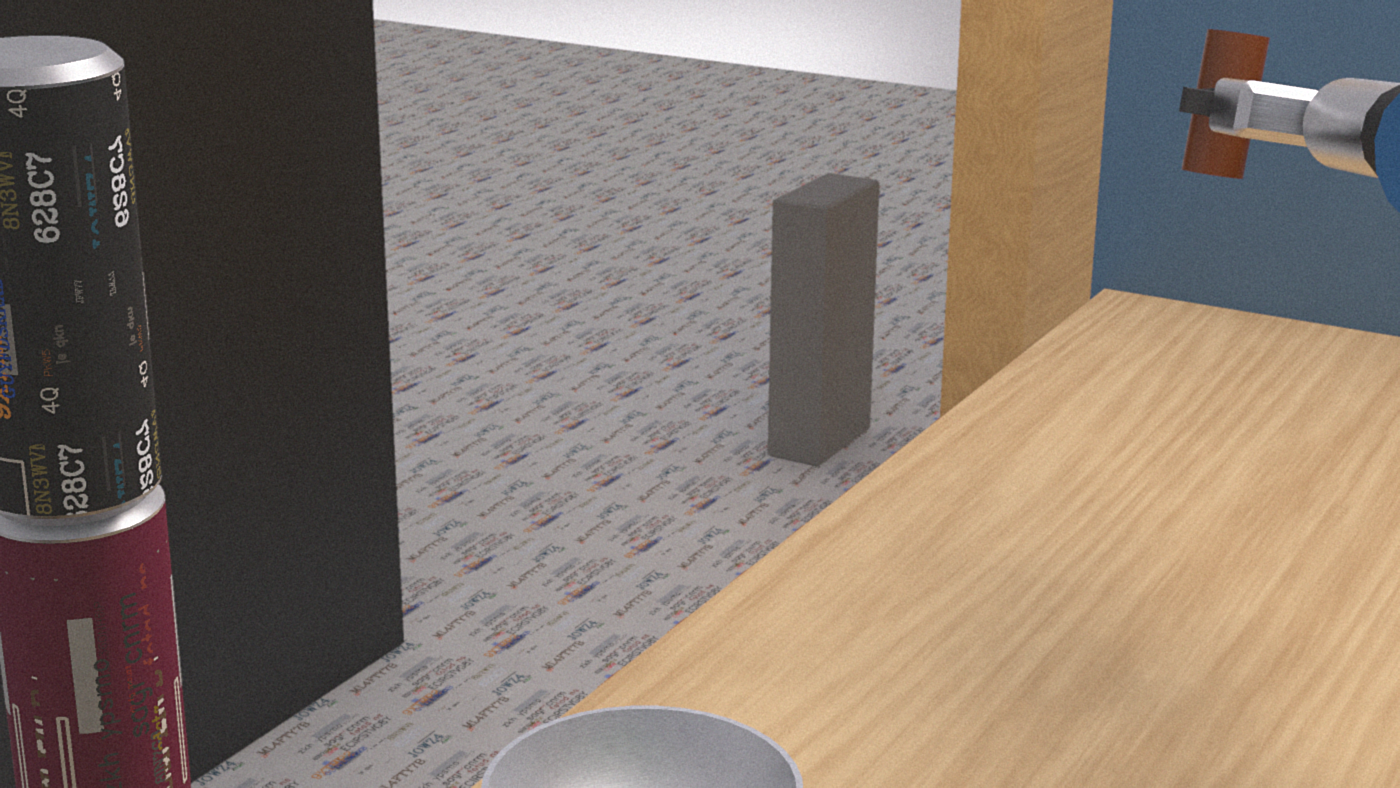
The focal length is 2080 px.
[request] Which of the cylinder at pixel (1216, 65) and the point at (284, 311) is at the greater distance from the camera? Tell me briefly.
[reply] I think the point at (284, 311).
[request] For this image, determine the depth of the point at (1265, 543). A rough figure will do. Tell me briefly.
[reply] It's 126 centimetres away.
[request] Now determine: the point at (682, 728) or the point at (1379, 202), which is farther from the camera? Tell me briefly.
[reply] The point at (1379, 202), by depth.
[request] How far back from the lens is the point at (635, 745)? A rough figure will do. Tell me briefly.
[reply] Roughly 98 centimetres from the viewpoint.
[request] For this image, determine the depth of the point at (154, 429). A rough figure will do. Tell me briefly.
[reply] The camera is 62 centimetres from the point at (154, 429).
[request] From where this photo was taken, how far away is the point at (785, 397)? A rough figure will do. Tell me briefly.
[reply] About 316 centimetres.
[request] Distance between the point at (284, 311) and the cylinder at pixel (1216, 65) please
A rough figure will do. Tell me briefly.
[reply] approx 140 centimetres
